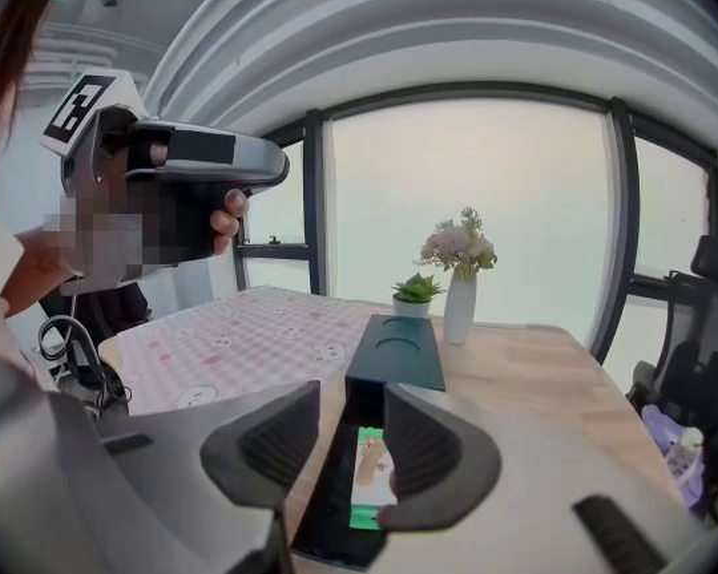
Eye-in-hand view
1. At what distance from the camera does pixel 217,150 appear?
8.7 cm
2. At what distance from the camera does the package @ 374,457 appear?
20.4 cm
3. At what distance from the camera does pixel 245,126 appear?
105.6 cm
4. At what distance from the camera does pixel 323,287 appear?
132.4 cm
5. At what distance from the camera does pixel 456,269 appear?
46.7 cm
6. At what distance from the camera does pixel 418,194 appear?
98.9 cm
